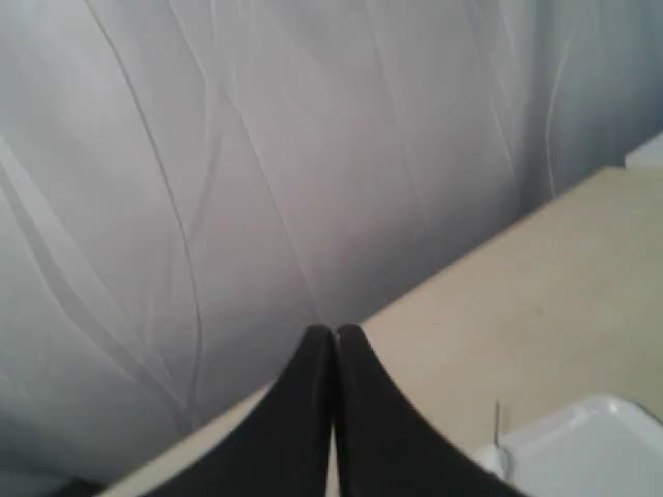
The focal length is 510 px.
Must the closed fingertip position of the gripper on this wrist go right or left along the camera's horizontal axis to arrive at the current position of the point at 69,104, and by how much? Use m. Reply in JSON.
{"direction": "left", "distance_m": 0.307}

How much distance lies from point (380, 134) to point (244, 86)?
0.762 ft

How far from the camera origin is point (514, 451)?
48.2 centimetres

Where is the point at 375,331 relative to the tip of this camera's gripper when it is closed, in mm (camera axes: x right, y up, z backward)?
(63, -119, -603)

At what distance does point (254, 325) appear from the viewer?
0.791 meters

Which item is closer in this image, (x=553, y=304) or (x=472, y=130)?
(x=553, y=304)

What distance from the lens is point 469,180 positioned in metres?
0.922

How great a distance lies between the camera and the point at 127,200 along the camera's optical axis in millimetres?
662

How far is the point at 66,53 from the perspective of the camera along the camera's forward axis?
1.942 ft

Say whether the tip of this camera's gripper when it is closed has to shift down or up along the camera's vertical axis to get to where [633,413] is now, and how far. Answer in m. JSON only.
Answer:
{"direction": "down", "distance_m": 0.144}

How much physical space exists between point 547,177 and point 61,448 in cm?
94.3

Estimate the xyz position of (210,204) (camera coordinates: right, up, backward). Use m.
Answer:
(-0.167, 0.030, -0.715)

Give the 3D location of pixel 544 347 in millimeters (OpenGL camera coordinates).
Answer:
(250, -142, -599)

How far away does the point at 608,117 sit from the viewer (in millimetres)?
1056

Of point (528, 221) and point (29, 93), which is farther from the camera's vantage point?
point (528, 221)

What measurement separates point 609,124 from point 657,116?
0.542ft

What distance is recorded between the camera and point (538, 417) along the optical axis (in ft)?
1.684

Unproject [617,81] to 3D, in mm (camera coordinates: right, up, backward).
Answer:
(581, 291, -1039)

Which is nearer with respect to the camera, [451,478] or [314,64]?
[451,478]

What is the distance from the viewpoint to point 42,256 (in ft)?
2.069

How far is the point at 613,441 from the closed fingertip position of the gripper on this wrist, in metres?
0.458

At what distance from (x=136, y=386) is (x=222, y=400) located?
133 mm

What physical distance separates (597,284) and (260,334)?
485mm

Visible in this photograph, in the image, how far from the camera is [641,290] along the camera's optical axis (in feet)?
2.100

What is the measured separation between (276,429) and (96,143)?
0.633m

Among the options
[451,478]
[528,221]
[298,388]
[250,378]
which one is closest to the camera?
[451,478]

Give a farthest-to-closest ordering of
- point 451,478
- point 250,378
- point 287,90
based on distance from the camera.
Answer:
1. point 250,378
2. point 287,90
3. point 451,478
